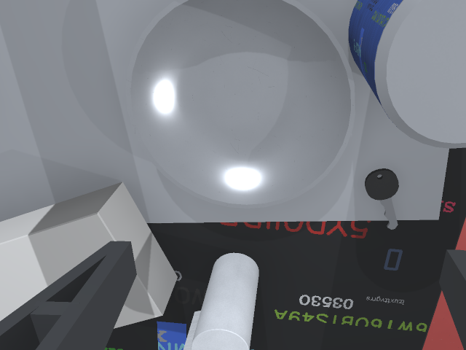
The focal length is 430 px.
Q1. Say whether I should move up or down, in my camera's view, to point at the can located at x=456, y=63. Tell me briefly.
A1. That's a move up.

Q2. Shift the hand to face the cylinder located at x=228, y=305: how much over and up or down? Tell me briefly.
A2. Go 4.4 centimeters to the left and 15.1 centimeters down.

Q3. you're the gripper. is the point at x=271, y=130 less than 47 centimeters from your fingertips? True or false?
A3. True.

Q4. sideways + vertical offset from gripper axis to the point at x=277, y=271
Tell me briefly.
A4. Shift 1.2 centimeters to the left and 17.1 centimeters down.

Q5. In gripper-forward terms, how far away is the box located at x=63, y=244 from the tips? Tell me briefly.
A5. 15.7 centimeters ahead.

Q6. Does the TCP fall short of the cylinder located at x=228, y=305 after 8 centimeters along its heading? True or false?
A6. True.

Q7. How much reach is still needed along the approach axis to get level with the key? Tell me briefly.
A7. I'd say 19.9 centimeters.

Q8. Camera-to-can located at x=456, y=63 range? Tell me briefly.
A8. It's about 17.1 centimeters away.

